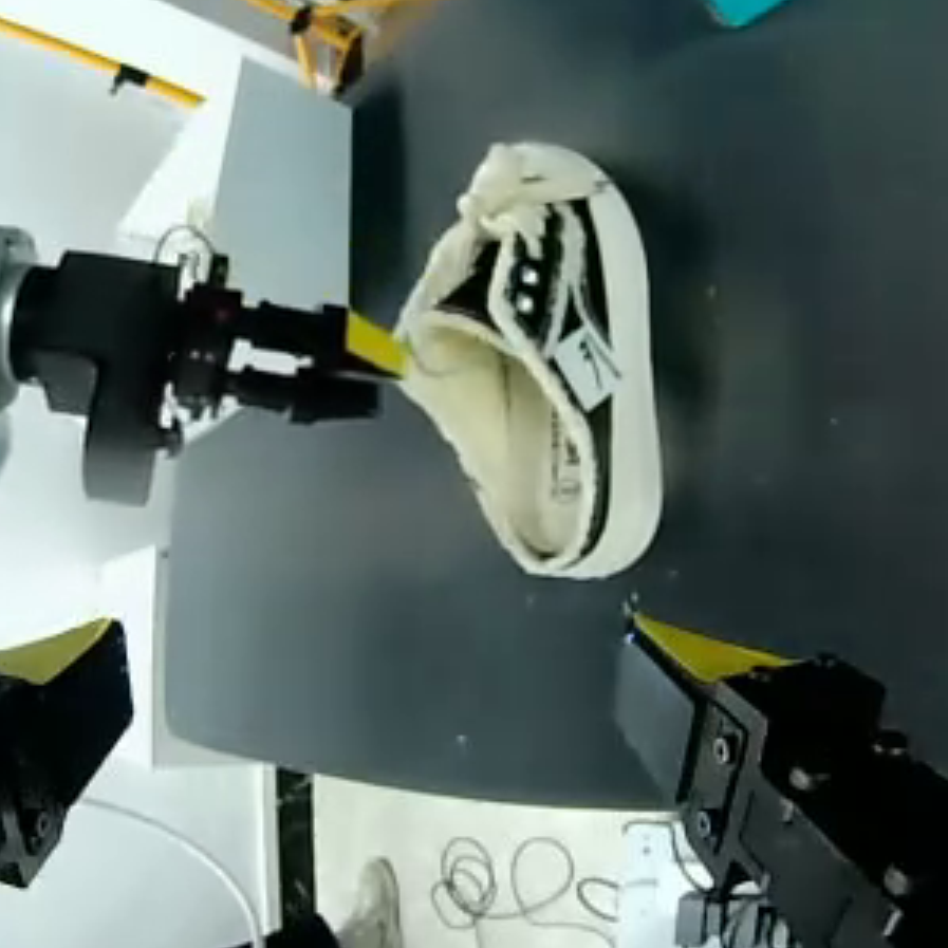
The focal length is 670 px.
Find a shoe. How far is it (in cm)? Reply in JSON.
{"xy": [369, 936], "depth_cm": 127.3}
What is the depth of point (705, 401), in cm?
30.1
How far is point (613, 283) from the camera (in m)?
0.326
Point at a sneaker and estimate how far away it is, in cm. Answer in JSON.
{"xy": [524, 318], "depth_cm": 28.9}
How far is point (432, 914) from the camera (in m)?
1.197
